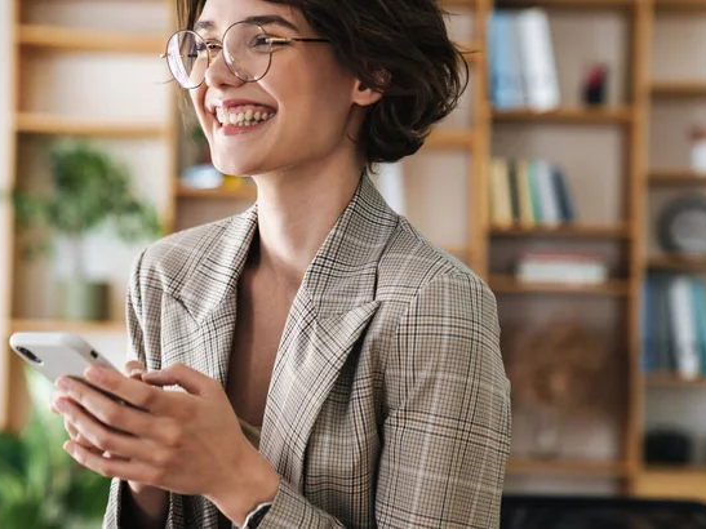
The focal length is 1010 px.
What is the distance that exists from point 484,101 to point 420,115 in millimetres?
2968

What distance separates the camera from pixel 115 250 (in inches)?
168

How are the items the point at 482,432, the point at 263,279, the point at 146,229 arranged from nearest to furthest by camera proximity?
the point at 482,432, the point at 263,279, the point at 146,229

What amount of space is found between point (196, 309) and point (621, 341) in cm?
348

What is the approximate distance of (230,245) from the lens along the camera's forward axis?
1229 mm

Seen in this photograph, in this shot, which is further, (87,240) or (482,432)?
(87,240)

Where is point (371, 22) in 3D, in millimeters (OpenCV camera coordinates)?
(19, -260, 1085)

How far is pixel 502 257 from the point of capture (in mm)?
4406

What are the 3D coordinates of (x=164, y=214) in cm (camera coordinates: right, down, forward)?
(-75, -20, 404)

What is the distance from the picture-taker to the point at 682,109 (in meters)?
4.37

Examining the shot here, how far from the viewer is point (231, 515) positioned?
37.7 inches

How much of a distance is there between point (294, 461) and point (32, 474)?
281 cm

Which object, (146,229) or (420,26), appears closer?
(420,26)

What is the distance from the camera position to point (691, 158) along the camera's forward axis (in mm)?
4394

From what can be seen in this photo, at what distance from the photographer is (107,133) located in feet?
13.6

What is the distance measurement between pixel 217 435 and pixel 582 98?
3.73 meters

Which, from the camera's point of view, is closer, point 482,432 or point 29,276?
point 482,432

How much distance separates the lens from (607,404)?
4152 mm

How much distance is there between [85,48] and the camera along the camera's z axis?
167 inches

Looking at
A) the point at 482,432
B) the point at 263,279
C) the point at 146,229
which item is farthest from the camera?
the point at 146,229

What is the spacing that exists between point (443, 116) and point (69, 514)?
2.74m

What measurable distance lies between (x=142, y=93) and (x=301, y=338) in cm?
340

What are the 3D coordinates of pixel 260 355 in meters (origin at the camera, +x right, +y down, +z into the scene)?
(-0.11, 0.11, 1.18)
